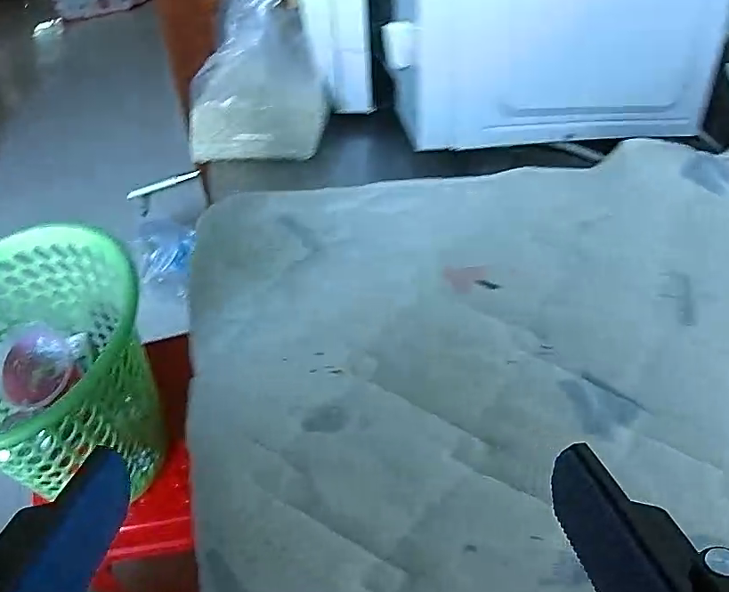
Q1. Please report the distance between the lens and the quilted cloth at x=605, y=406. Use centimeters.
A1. 28.1 centimeters

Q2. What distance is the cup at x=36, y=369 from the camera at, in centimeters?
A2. 47.6 centimeters

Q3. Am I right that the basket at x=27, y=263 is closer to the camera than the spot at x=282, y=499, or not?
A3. Nope

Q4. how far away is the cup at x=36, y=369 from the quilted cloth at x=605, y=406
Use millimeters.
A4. 502 millimeters

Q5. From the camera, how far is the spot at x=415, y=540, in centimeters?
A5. 23.6 centimeters

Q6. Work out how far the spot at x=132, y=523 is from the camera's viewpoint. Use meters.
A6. 0.542 meters

